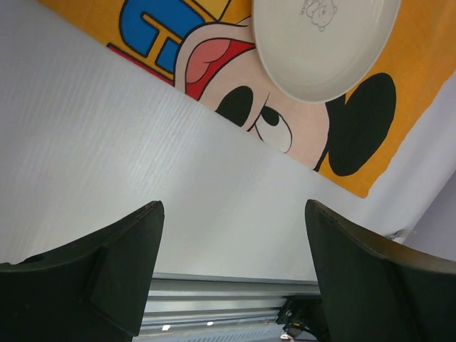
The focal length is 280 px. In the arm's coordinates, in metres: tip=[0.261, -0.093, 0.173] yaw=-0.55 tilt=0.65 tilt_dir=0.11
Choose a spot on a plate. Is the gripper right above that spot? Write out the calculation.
Plate: pixel (318, 45)
Spot straight below the gripper: (150, 125)
Offset right in the picture ≈ 0.203 m
Offset up in the picture ≈ 0.063 m
Picture right, in the arm's axes = (cos(yaw), sin(yaw)) = (cos(-0.55), sin(-0.55)) = (0.853, -0.523)
Picture up, in the arm's axes = (-sin(yaw), cos(yaw)) = (0.523, 0.853)
Move = offset right · picture right + offset up · picture up = 0.203 · (0.853, -0.523) + 0.063 · (0.523, 0.853) = (0.206, -0.052) m
Goal = tip + move = (0.261, -0.093) + (0.206, -0.052) = (0.467, -0.145) m
Length of the move = √(0.206² + (-0.052)²) = 0.212 m
Lined up (within 0.02 m)? 0.212 ≥ 0.02, so no
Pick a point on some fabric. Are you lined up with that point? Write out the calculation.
Fabric: pixel (195, 44)
Spot straight below the gripper: (150, 125)
Offset right in the picture ≈ 0.051 m
Offset up in the picture ≈ 0.071 m
Picture right, in the arm's axes = (cos(yaw), sin(yaw)) = (cos(-0.55), sin(-0.55)) = (0.853, -0.523)
Picture up, in the arm's axes = (-sin(yaw), cos(yaw)) = (0.523, 0.853)
Move = offset right · picture right + offset up · picture up = 0.051 · (0.853, -0.523) + 0.071 · (0.523, 0.853) = (0.081, 0.034) m
Goal = tip + move = (0.261, -0.093) + (0.081, 0.034) = (0.342, -0.059) m
Length of the move = √(0.081² + 0.034²) = 0.088 m
Lined up (within 0.02 m)? 0.088 ≥ 0.02, so no
